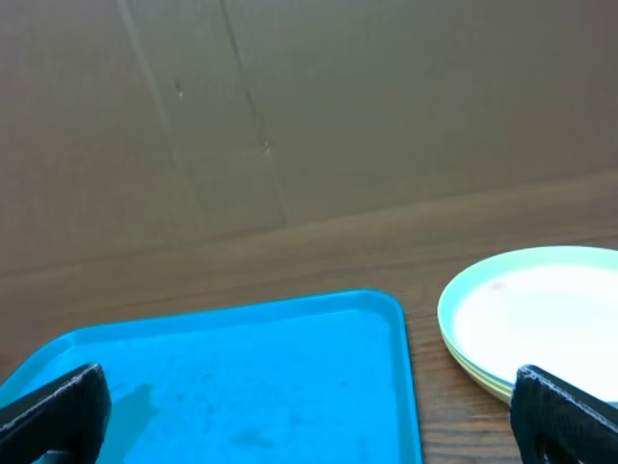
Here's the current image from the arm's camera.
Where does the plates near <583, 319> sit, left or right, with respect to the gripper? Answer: right
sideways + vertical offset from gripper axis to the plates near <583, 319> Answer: right by 0.214 meters / down by 0.125 meters
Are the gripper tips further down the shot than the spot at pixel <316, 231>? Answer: yes
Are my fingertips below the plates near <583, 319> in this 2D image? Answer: yes
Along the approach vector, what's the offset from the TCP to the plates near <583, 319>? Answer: 0.198 meters
